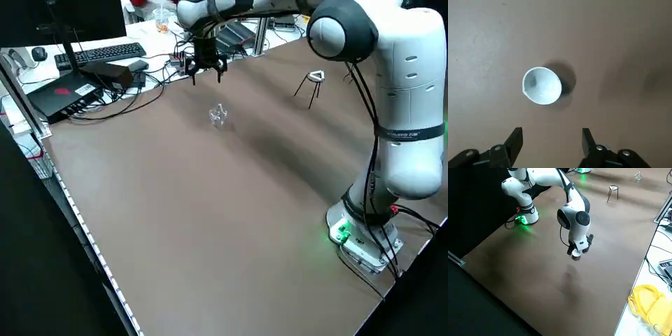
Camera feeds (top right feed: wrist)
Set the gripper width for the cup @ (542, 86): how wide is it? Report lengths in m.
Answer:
0.066
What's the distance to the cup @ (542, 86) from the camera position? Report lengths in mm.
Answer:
241
